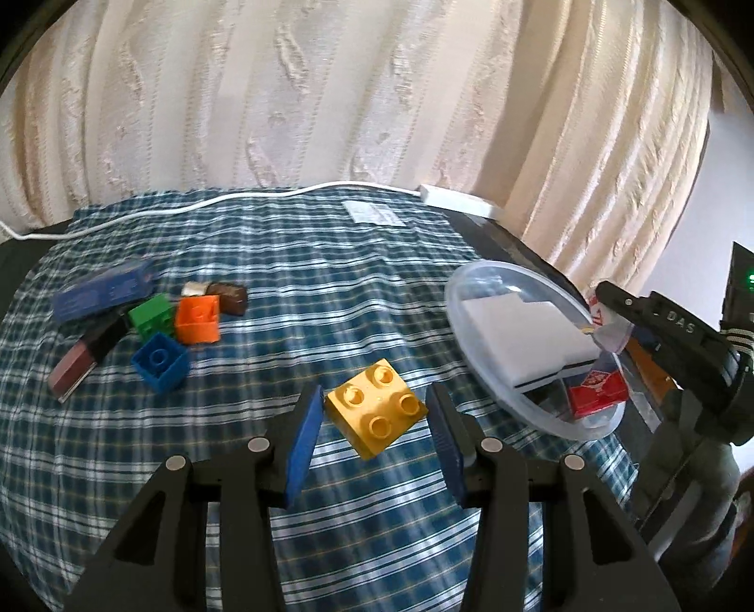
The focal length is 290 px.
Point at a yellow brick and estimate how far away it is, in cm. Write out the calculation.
Location: (372, 408)
Endpoints: (350, 379), (398, 437)
Apparent size = √((398 - 350)² + (437 - 379)²) = 75 px
True size ≈ 3.0 cm
Distance from the camera = focal length × true size / apparent size = 290 × 3.0 / 75 = 11.6 cm
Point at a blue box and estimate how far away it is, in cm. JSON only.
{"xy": [160, 362], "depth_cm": 15.5}
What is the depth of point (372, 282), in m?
0.278
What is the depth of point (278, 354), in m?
0.203
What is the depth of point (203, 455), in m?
0.135
